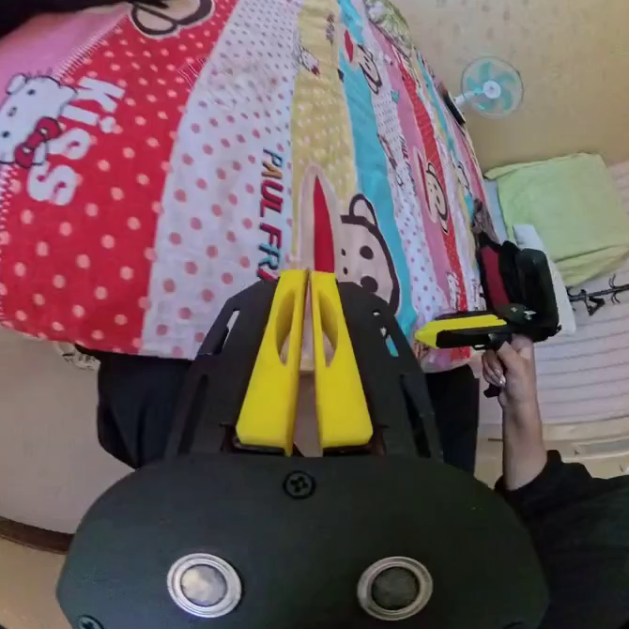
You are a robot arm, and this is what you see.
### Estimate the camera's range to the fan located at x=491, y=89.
87.7 cm.

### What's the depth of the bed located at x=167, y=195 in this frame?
16.3 cm.

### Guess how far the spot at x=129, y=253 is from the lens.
15.0 cm.

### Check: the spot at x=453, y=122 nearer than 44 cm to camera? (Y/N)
N.

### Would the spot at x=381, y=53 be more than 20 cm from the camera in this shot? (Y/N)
Y.

